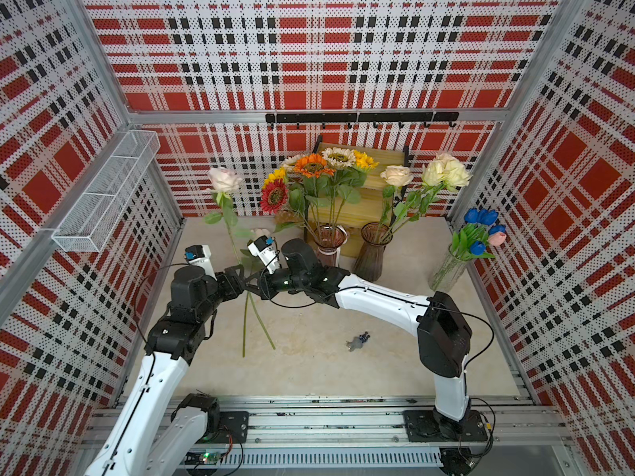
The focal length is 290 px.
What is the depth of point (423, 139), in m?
1.01
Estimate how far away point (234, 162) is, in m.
1.08
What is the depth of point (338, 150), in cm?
79.3
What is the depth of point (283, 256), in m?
0.64
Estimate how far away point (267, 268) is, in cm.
69.8
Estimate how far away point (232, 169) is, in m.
1.11
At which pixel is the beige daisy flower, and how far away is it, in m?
(342, 160), 0.749 m
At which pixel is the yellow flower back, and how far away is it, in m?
(280, 172), 0.754 m
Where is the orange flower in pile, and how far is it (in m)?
(312, 167), 0.752 m
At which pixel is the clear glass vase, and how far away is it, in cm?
(454, 268), 89.7 cm
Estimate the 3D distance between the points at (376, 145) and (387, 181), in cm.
29.2
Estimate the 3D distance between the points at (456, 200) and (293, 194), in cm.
83.1
